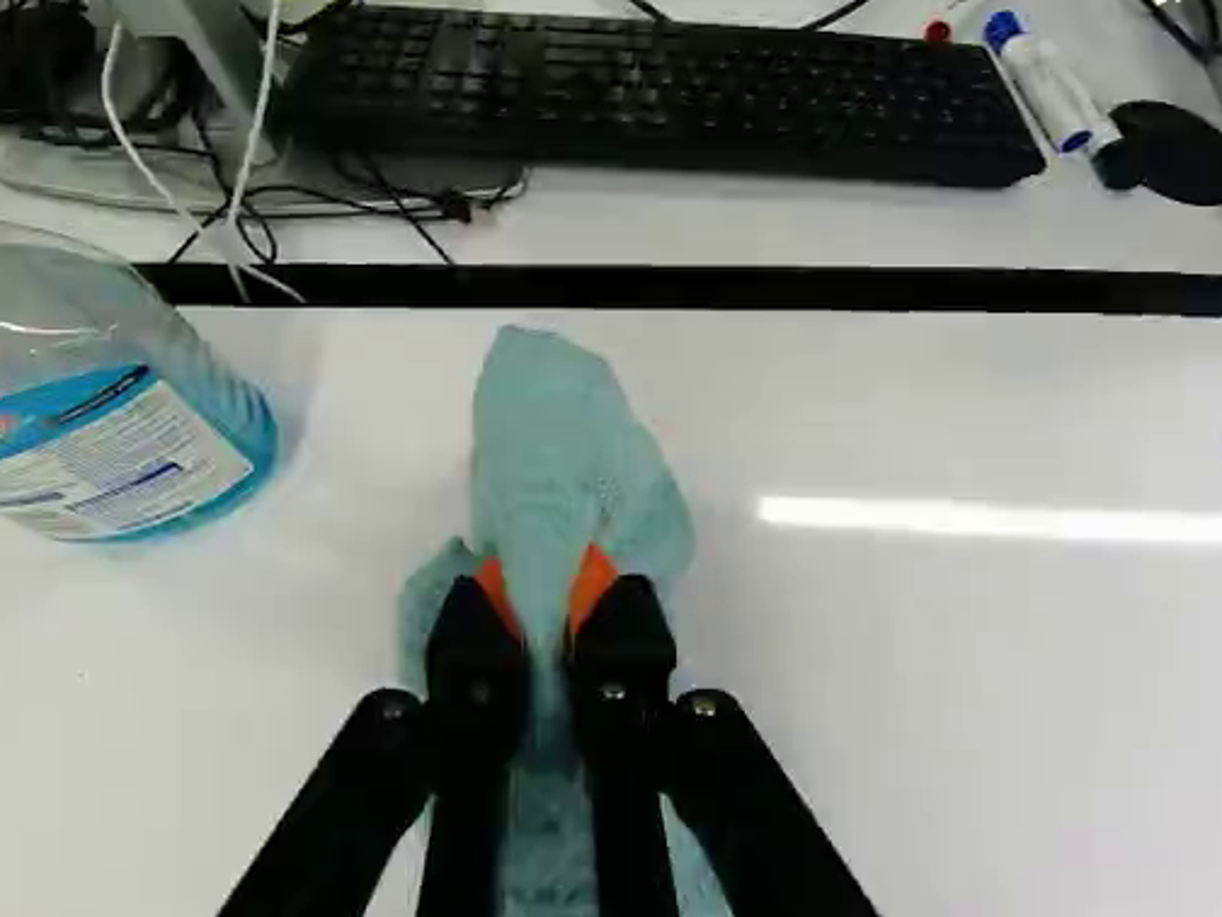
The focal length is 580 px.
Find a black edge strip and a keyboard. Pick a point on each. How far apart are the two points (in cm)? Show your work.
Black edge strip: pixel (335, 287), depth ≈ 33.9 cm
Keyboard: pixel (389, 76), depth ≈ 34.5 cm
Difference in the image plane ≈ 13.2 cm
Depth difference = 34.5 - 33.9 = 0.6 cm
Distance = sqrt(difference in the image plane^2 + depth difference^2) = sqrt(13.2^2 + 0.6^2) = 13.2 cm
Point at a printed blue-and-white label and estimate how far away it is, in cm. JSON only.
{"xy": [103, 452], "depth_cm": 20.9}
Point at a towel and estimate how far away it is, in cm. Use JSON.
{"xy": [573, 474], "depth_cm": 14.6}
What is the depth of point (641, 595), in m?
0.126
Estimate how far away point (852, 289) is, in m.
0.326
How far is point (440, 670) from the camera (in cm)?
11.3
